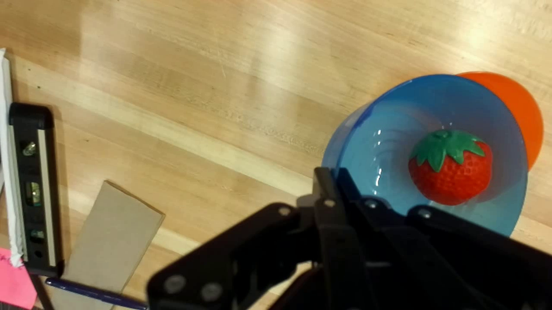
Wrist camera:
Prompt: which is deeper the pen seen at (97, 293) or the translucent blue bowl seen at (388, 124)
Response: pen

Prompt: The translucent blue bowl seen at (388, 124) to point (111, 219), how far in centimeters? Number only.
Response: 35

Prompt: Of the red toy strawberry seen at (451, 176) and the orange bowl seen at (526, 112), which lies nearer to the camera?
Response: red toy strawberry

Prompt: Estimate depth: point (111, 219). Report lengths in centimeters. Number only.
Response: 39

